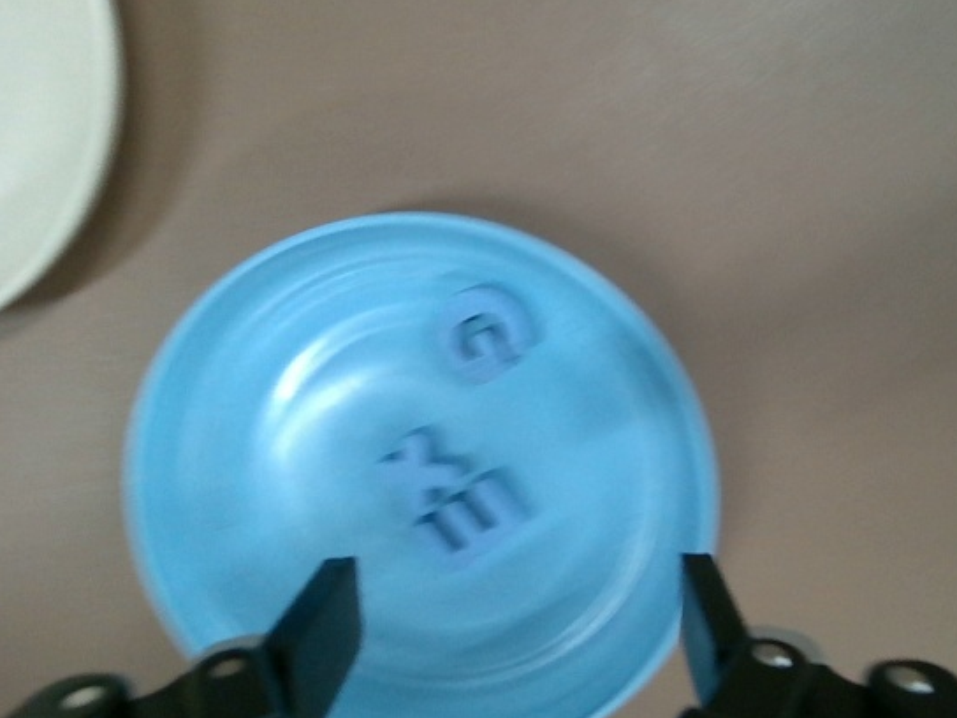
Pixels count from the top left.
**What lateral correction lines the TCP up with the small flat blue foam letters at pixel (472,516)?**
left 2.1 cm

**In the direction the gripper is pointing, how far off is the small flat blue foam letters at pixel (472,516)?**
8.1 cm

